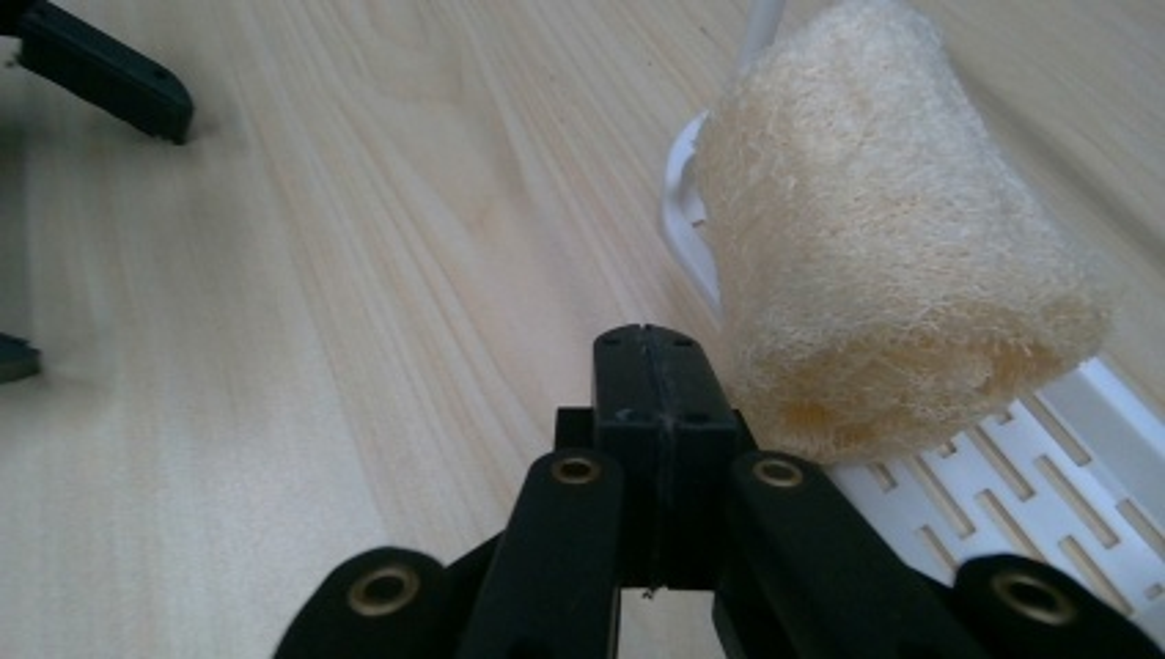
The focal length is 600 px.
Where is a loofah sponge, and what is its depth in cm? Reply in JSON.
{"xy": [916, 297], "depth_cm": 9.1}
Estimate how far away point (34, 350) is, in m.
0.144
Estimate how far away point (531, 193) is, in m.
0.181
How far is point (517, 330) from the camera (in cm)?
16.0
